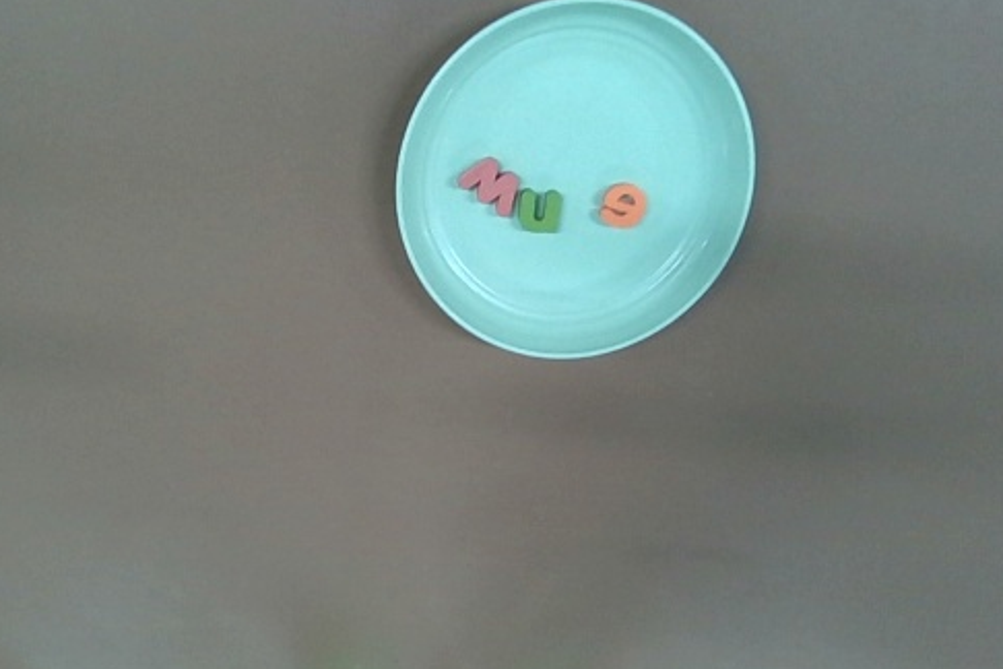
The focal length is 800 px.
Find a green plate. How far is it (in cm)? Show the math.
Location: (583, 62)
Opposite edges: (397, 177), (754, 177)
Size in pixels = 754 - 397 = 357 px
True size ≈ 19.7 cm
Depth = focal length × true size / size in pixels = 800 × 19.7 / 357 = 44.1 cm
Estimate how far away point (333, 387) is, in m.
0.531
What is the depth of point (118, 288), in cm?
50.3
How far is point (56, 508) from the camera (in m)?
0.581
